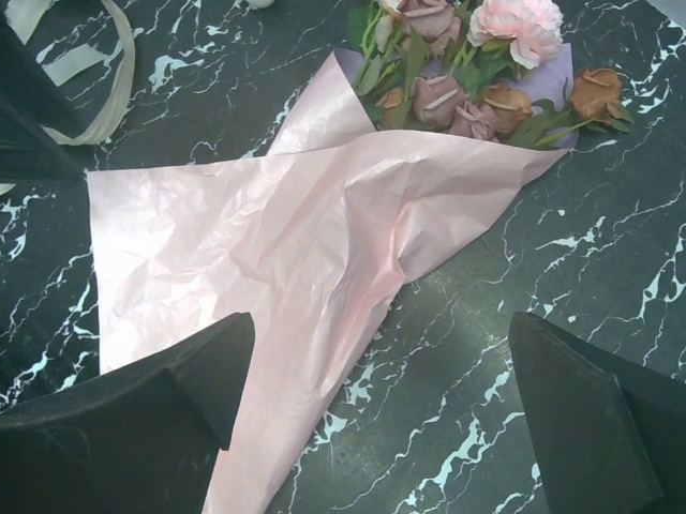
Operator: Forward gap along the gripper's axis between gripper tips and the shiny pink wrapping paper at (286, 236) in metres? Number only.
Robot: 0.156
Operator: How far do I need to slide sideways to line up with the rusty-brown rose at (510, 102) in metres? Number only. Use signs: + is right.
Robot: 0.106
Operator: How far does the hand need to go straight ahead to be even with the rusty-brown rose at (510, 102) in metres? Number only.
Robot: 0.259
Operator: which way to nudge the arm for the shiny pink wrapping paper, left or right
Robot: left
